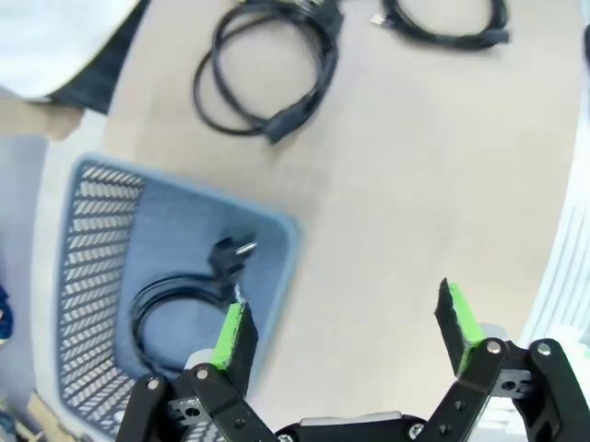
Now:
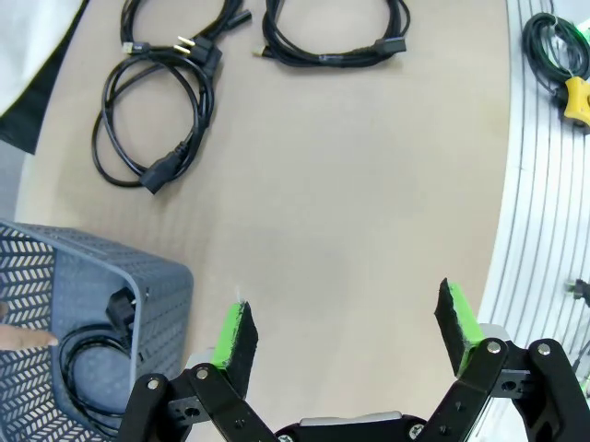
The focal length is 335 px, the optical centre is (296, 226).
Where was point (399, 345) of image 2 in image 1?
[483, 306]
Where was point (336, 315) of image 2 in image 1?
[434, 274]
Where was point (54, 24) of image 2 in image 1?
out of view
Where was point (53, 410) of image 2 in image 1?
[111, 370]
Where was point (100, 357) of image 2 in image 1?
[183, 311]
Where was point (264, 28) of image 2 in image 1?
[384, 0]
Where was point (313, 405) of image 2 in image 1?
[401, 360]
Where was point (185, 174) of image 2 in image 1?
[301, 128]
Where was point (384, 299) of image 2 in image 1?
[476, 263]
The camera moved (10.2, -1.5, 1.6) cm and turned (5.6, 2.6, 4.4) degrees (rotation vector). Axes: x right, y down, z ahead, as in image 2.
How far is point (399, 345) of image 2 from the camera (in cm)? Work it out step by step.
Same point in image 1: (483, 306)
Lens distortion: too large to triangulate
Estimated depth ≈ 32.4 cm
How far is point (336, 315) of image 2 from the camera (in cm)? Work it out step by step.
Same point in image 1: (434, 274)
Lens distortion: too large to triangulate
Estimated depth ≈ 33.0 cm
